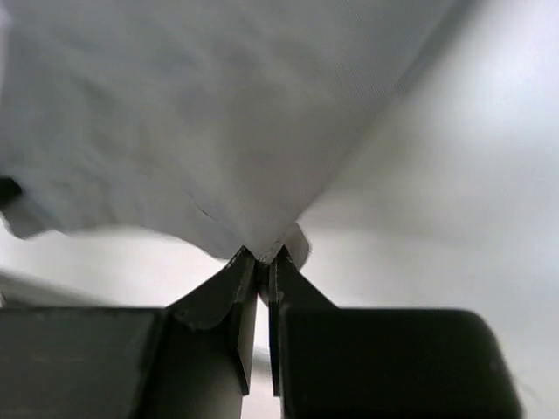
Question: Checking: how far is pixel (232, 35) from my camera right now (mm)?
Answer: I'd say 222 mm.

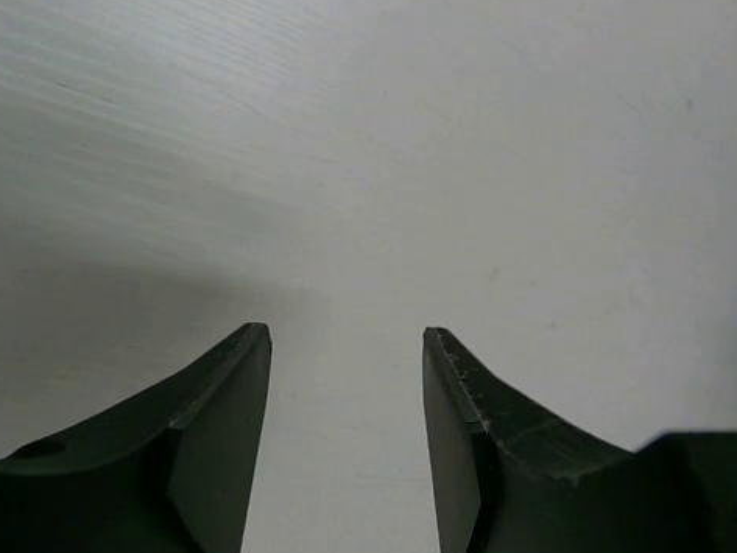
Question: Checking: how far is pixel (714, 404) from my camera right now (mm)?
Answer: I'd say 406 mm.

